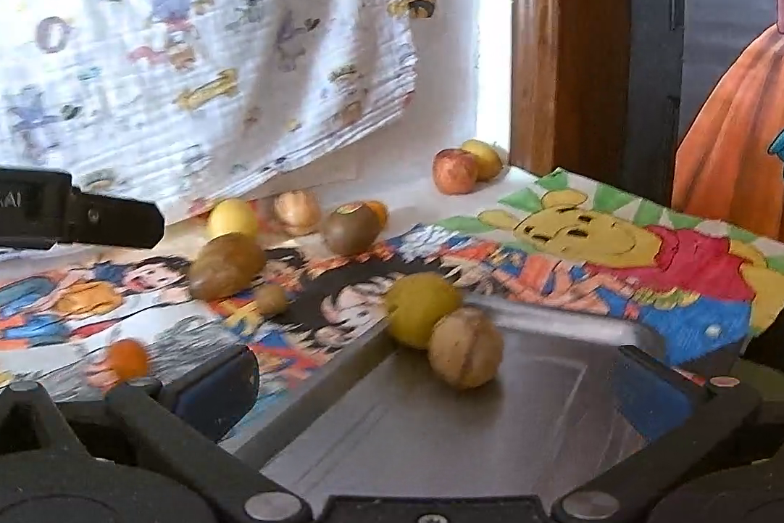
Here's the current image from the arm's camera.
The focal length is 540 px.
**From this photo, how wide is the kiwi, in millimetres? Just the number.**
59

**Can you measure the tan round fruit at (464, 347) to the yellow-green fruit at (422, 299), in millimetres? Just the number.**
55

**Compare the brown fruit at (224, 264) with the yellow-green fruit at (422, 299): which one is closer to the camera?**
yellow-green fruit

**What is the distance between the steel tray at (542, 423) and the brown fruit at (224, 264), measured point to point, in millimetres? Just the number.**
287

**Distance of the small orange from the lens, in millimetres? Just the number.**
322

